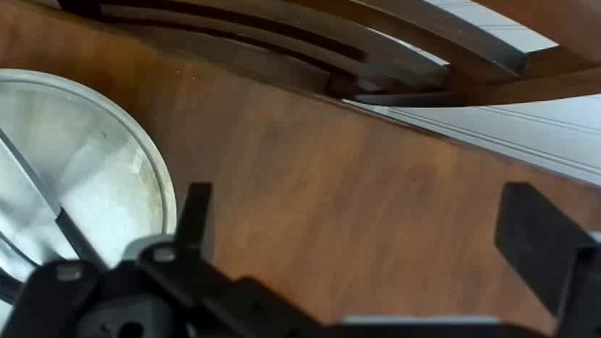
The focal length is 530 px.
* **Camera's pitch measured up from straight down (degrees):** 24°
